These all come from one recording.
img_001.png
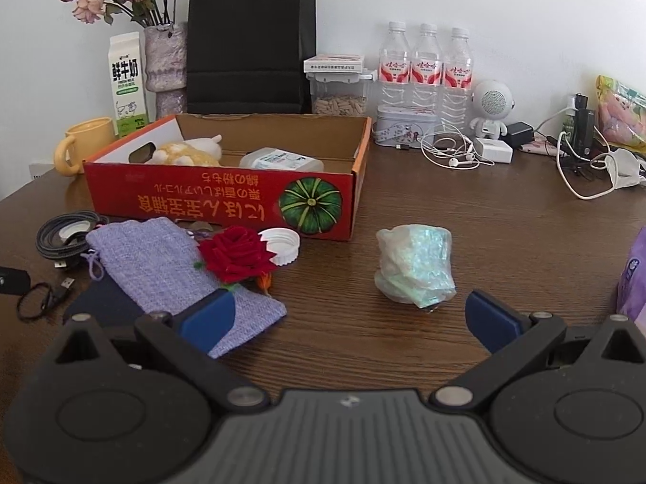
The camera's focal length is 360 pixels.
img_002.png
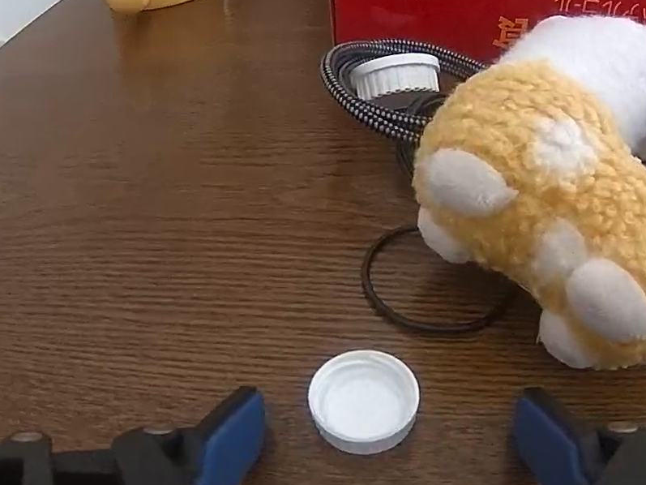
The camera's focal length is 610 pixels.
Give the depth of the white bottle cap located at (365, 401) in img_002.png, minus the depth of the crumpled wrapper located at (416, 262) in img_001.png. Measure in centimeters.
-7.7 centimetres

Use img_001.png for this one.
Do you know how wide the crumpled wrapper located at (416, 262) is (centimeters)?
5.3 centimetres

